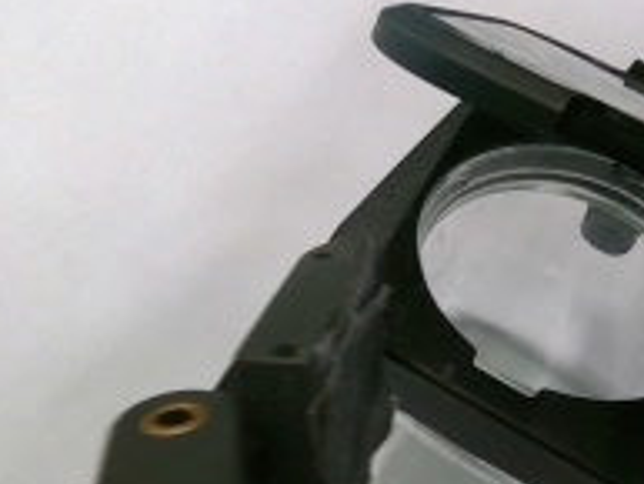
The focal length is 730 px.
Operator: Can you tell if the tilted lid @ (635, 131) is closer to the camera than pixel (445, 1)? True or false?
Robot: true
